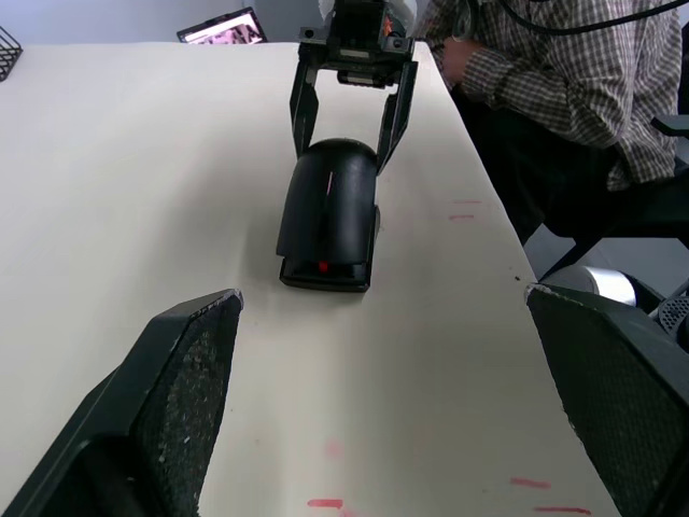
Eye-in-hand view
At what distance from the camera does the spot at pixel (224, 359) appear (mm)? It's about 90 mm away.
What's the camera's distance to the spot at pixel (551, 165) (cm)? I'd estimate 78.3 cm.
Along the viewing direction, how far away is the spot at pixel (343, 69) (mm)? About 304 mm.
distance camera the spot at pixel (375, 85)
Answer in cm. I'd say 31.8 cm.
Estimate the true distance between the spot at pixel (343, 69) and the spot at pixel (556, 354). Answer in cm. About 26.8 cm, straight-line.
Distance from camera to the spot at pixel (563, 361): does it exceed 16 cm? no
